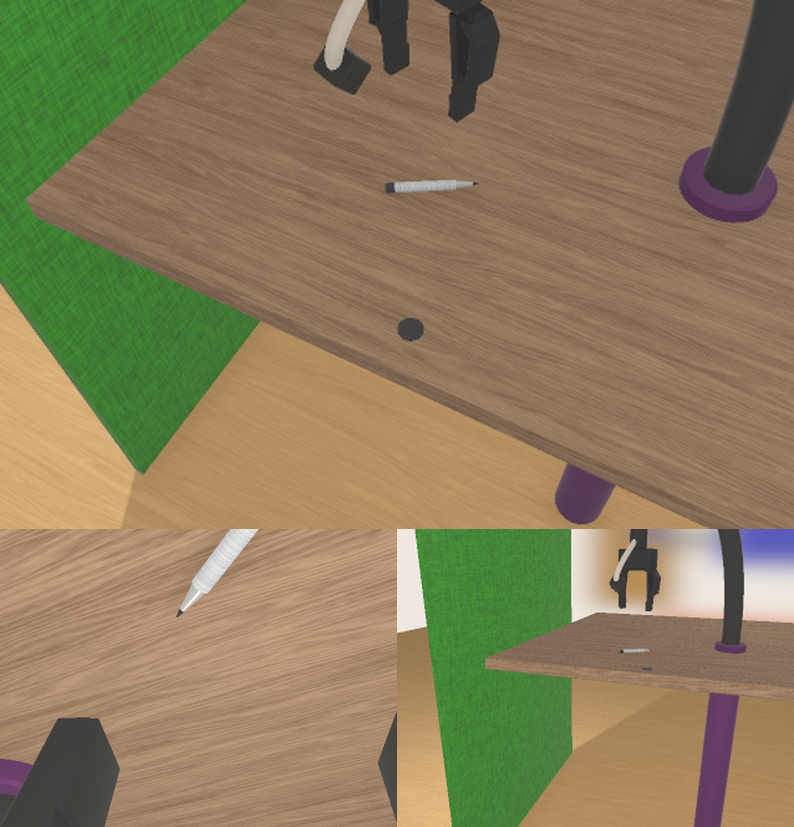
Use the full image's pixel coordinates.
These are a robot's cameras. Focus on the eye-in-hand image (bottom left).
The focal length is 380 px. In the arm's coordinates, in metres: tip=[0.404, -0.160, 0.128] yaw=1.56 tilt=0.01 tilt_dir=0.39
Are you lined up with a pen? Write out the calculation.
Pen: at (237, 536)
Going straight down, the gripper lands at: (243, 546)
Gap right in the picture ≈ -0.002 m
Gap up in the picture ≈ 0.009 m
Picture right, in the arm's axes = (cos(yaw), sin(yaw)) = (cos(1.56), sin(1.56)) = (0.011, 1.000)
Picture up, in the arm's axes = (-sin(yaw), cos(yaw)) = (-1.000, 0.011)
Move = gap right · picture right + gap up · picture up = -0.002 · (0.011, 1.000) + 0.009 · (-1.000, 0.011) = (-0.009, -0.002) m
Target = tip + move = (0.404, -0.160) + (-0.009, -0.002) = (0.395, -0.162) m
Length of the move = √((-0.009)² + (-0.002)²) = 0.009 m
Lined up (within 0.02 m)? 0.009 < 0.02, so yes
